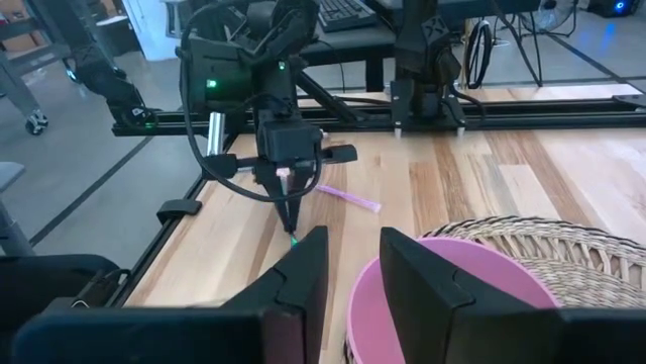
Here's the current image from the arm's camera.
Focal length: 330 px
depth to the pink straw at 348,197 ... 0.466 m.
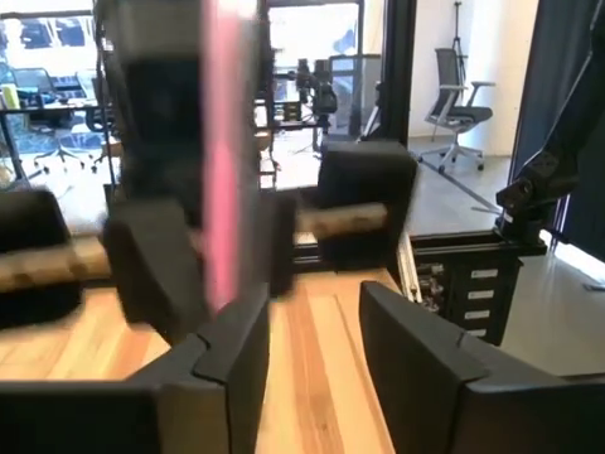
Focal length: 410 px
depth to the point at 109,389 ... 0.034 m.
